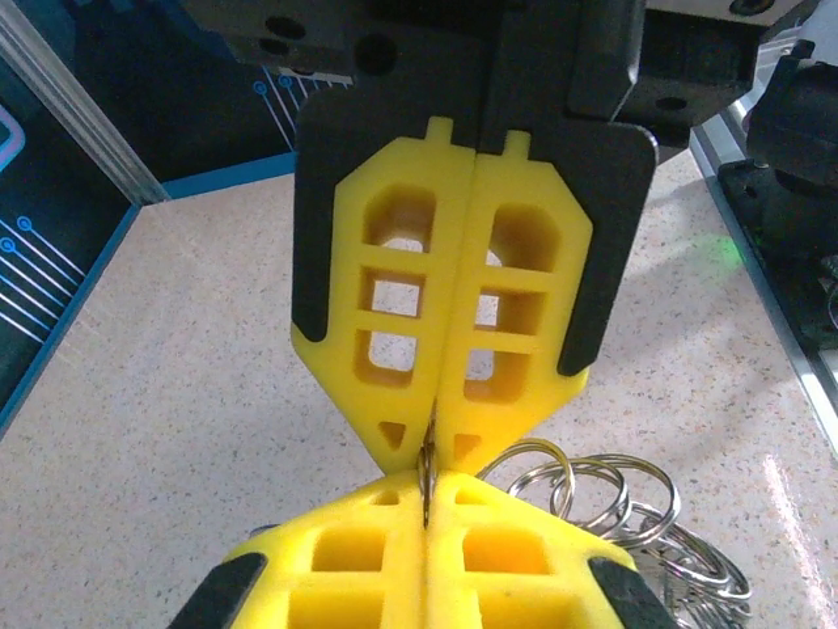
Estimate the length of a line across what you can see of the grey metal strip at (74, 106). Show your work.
Physical span ≈ 4.9 cm
Edges: (59, 119), (89, 95)
Span in pixels = √((89 - 59)² + (119 - 95)²) = 38 px
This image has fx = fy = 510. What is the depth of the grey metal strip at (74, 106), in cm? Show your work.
Depth = focal length × physical span / span in pixels = 510 × 4.9 / 38 = 65.8 cm
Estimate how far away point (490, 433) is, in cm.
9.0
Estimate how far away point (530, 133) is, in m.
0.073
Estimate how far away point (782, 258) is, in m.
0.382
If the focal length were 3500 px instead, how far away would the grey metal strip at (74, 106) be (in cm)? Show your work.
Depth = focal length × physical span / span in pixels = 3500 × 4.9 / 38 = 451.3 cm
